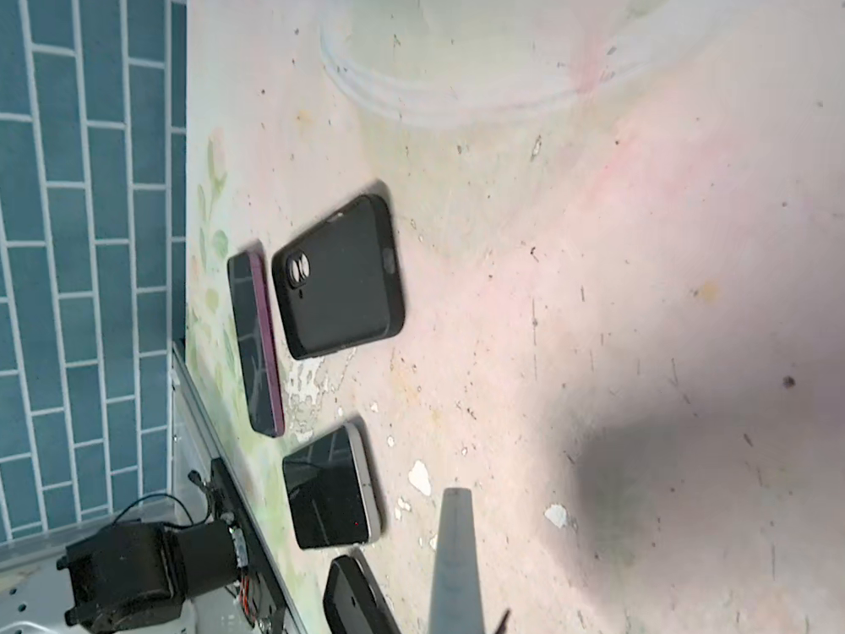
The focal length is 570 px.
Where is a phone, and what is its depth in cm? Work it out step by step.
Location: (335, 274)
Edge pixels: (324, 220), (355, 345)
Size in the image = √((355 - 324)² + (345 - 220)²) = 129 px
Physical size ≈ 7.6 cm
Depth = focal length × physical size / size in the image = 570 × 7.6 / 129 = 33.6 cm
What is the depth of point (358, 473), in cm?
34.9
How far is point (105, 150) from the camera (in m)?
0.62
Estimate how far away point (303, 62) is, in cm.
36.5
